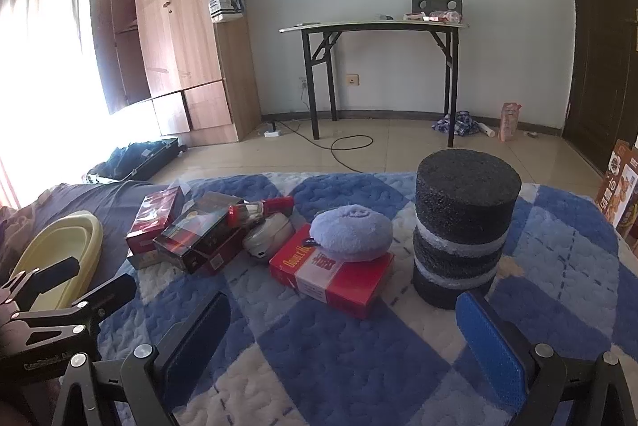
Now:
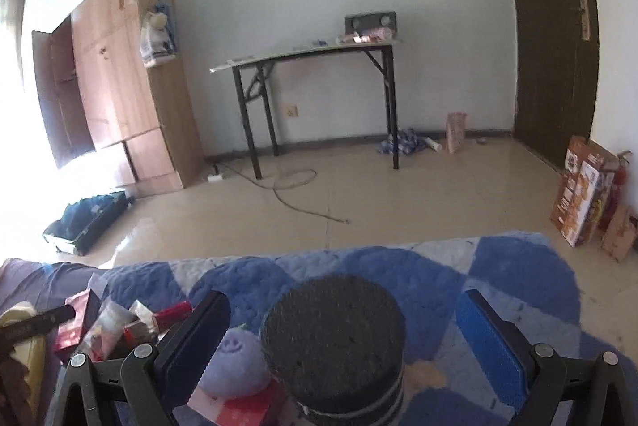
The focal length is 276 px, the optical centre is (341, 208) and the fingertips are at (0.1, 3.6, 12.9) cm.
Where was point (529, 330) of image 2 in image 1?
[581, 250]
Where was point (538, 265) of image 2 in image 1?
[586, 210]
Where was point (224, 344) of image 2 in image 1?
[352, 212]
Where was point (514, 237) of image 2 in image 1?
[567, 192]
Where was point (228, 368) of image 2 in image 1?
[359, 227]
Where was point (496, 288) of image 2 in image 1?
[555, 216]
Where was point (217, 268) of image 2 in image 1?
[317, 177]
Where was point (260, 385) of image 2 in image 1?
[385, 246]
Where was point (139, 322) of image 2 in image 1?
[244, 205]
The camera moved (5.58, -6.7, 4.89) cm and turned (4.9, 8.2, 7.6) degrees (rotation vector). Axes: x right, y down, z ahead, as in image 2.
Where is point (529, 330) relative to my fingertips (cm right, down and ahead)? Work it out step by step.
Same point in image 1: (581, 250)
Lens distortion: too large to triangulate
Estimated depth ≈ 16.7 cm
Right of the camera ≈ 15.1 cm
Down from the camera ≈ 9.8 cm
From the fingertips = (right, down, depth) − fingertips = (15.1, 9.8, 16.7) − (0.1, 3.6, 12.9) = (15.0, 6.2, 3.8) cm
Between the fingers? no
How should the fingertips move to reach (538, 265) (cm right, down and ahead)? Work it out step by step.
Same point in image 1: (586, 210)
Lens distortion: too large to triangulate
Estimated depth ≈ 21.6 cm
Right of the camera ≈ 19.4 cm
Down from the camera ≈ 5.6 cm
From the fingertips = (right, down, depth) − fingertips = (19.4, 5.6, 21.6) − (0.1, 3.6, 12.9) = (19.3, 2.0, 8.7) cm
Between the fingers? no
